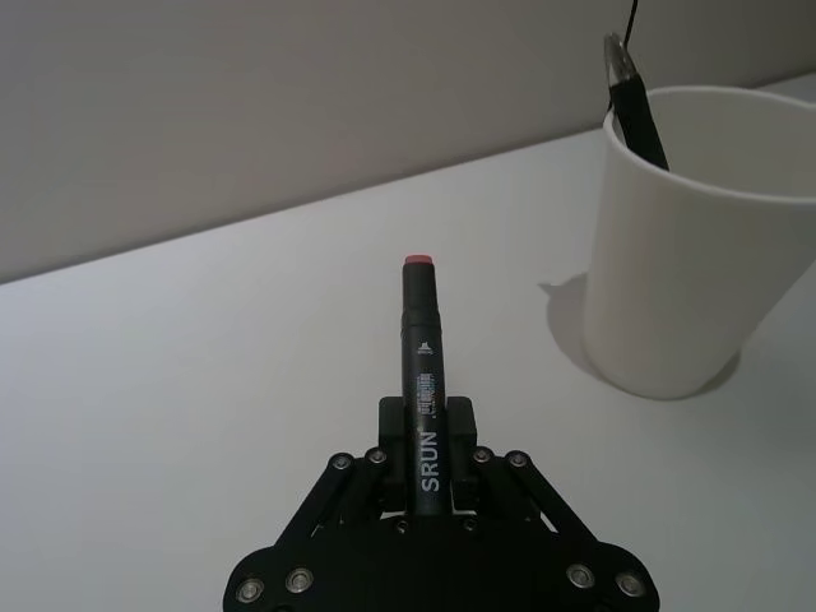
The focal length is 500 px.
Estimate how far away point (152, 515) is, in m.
0.199
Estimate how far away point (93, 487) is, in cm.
20.9
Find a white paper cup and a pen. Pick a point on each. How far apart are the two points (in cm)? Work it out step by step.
White paper cup: at (689, 255), depth ≈ 16.5 cm
Pen: at (421, 358), depth ≈ 17.9 cm
Difference in the image plane ≈ 9.5 cm
Depth difference = 17.9 − 16.5 = 1.4 cm
Straight-line distance = √(difference in the image plane² + depth difference²) = √(9.5² + 1.4²) = 9.6 cm
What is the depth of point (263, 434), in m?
0.225
